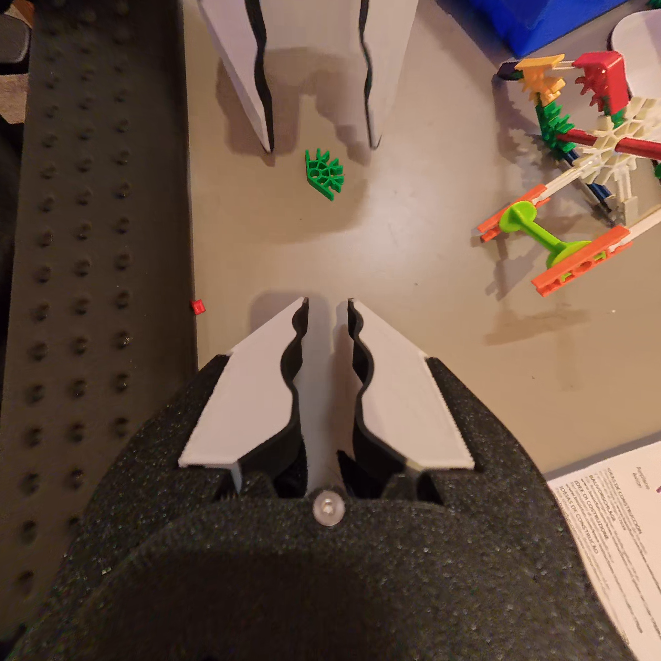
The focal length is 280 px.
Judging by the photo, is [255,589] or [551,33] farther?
[551,33]

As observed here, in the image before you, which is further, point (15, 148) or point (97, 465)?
point (15, 148)

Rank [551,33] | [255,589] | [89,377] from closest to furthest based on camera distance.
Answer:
[255,589]
[89,377]
[551,33]

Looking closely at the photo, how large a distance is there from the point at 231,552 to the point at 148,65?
265 millimetres

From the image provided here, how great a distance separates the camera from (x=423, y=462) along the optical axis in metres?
0.063

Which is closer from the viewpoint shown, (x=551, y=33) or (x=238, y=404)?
(x=238, y=404)

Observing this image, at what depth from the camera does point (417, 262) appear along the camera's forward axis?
175 millimetres

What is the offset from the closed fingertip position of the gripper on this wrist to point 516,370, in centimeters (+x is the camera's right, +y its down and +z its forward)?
(10.8, 3.8, 1.0)

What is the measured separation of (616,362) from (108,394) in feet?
0.921

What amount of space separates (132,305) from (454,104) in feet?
0.812

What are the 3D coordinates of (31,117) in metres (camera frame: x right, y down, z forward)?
(-0.185, -0.132, 0.172)

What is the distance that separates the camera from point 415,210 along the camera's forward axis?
0.181m

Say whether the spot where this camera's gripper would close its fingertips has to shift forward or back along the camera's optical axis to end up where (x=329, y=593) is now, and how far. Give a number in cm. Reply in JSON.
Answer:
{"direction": "back", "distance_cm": 11.1}

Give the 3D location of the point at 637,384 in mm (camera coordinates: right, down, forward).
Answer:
(177, 31, 160)

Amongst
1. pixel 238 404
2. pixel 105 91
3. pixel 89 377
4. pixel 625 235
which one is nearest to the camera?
pixel 238 404

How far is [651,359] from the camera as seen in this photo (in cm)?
16.2

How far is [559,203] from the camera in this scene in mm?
181

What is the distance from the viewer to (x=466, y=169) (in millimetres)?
186

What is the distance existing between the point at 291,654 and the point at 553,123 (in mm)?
266

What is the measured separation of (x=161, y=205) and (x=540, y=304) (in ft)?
0.775

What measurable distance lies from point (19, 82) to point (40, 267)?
1.596 m

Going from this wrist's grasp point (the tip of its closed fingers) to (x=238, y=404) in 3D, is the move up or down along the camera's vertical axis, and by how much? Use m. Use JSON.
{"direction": "down", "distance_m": 0.035}

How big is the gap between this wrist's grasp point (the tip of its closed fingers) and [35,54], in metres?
0.254

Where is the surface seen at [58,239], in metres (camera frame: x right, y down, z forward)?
(-0.154, -0.052, 0.157)

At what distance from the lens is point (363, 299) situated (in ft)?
0.562

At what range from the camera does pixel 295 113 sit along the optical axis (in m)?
0.195

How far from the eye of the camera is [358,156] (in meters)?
0.189
